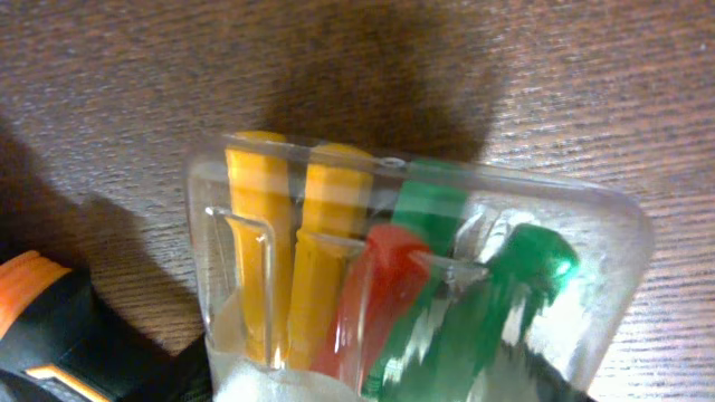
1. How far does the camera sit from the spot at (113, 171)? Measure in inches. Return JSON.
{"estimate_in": 3}
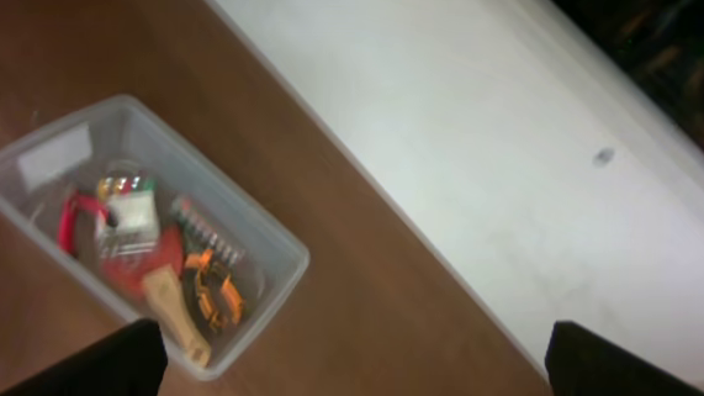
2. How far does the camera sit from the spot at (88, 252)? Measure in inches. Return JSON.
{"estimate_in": 19}
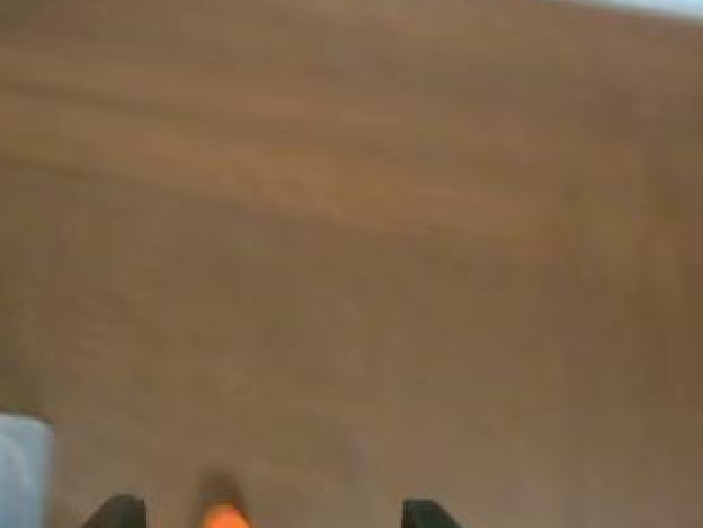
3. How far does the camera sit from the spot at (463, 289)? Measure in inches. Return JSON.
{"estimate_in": 15}
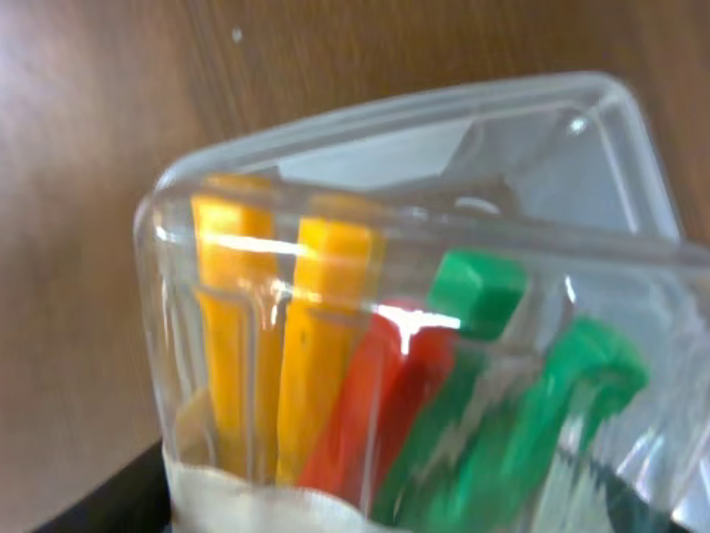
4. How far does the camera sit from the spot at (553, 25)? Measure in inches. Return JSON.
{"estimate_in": 12}
